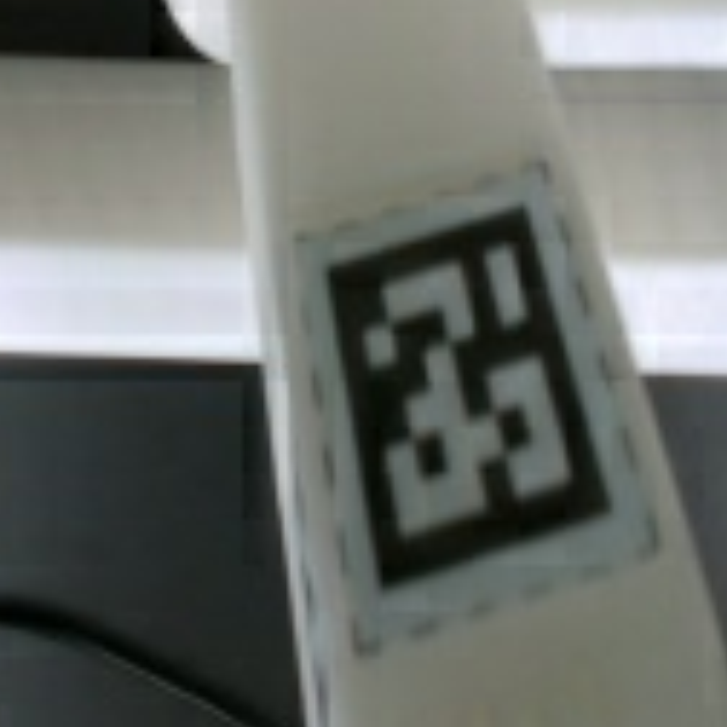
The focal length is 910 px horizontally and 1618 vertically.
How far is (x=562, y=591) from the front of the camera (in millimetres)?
67

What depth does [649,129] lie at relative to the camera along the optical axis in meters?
0.182

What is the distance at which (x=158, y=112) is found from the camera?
182mm

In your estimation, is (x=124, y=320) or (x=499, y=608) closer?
(x=499, y=608)

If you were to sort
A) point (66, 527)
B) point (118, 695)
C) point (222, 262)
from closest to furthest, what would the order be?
point (222, 262), point (66, 527), point (118, 695)

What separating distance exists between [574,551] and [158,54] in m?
0.140

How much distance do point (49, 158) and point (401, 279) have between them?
0.386 feet

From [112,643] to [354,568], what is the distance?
0.261m

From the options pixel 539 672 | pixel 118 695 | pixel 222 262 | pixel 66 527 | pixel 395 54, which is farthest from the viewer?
pixel 118 695

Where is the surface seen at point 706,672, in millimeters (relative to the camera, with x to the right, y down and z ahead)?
(24, 12, 66)

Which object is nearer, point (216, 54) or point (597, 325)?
point (597, 325)

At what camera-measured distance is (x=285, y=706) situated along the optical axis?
1.093 feet

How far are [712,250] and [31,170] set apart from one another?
130 mm

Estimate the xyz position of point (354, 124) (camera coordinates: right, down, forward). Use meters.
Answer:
(-0.001, -0.013, 0.088)

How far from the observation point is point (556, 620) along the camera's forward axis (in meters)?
0.066

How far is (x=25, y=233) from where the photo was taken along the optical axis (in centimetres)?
17.1

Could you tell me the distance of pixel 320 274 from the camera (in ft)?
0.268

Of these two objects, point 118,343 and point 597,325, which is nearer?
point 597,325

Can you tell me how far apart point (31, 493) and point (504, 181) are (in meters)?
0.217

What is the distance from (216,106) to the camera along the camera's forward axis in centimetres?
18.2

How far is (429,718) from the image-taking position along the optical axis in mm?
64

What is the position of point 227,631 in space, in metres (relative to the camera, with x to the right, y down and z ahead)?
(-0.046, 0.051, 0.308)
